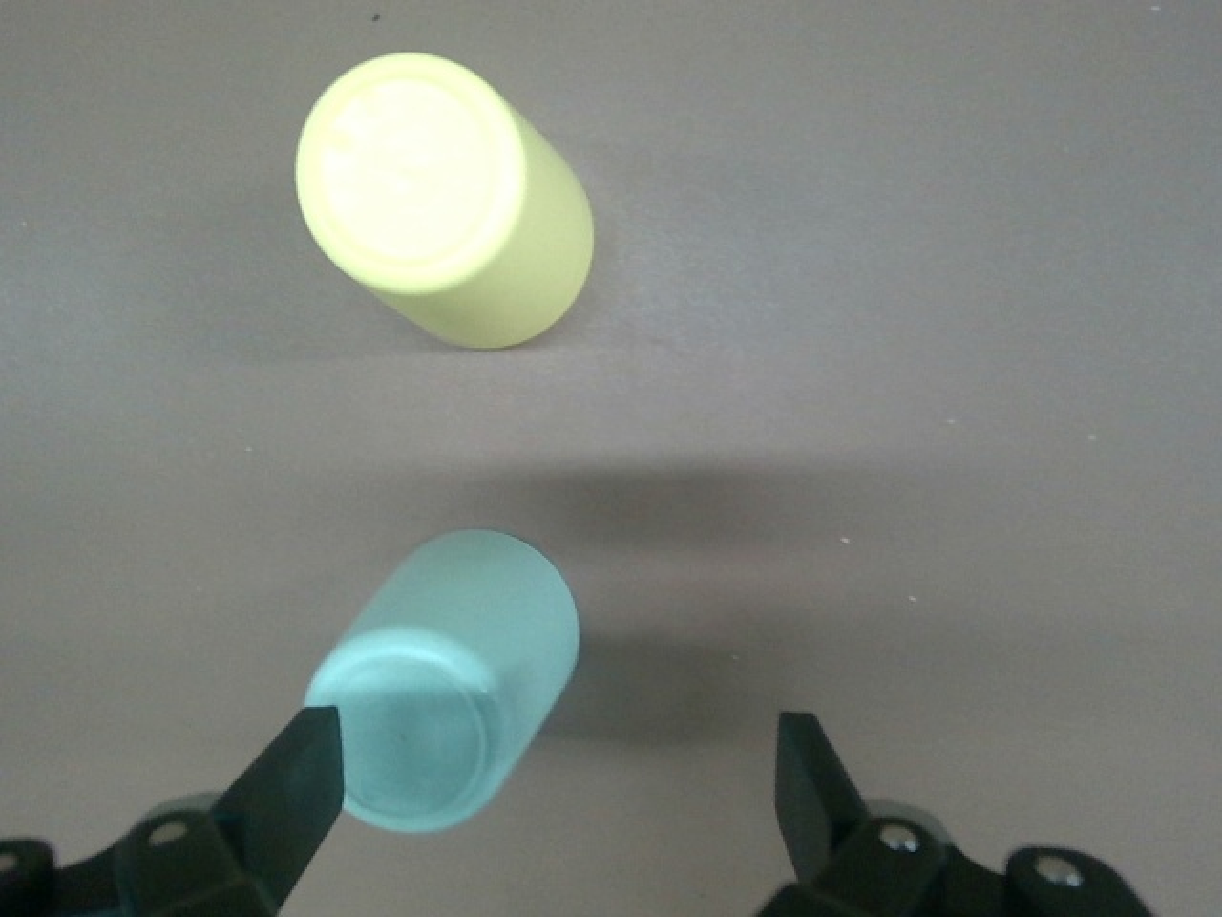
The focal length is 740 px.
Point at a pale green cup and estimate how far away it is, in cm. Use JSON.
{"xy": [449, 696], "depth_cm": 18.4}
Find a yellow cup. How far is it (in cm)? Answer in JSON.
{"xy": [442, 197], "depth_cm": 17.4}
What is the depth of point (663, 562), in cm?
26.3
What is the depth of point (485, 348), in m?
0.258
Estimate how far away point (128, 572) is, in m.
0.273
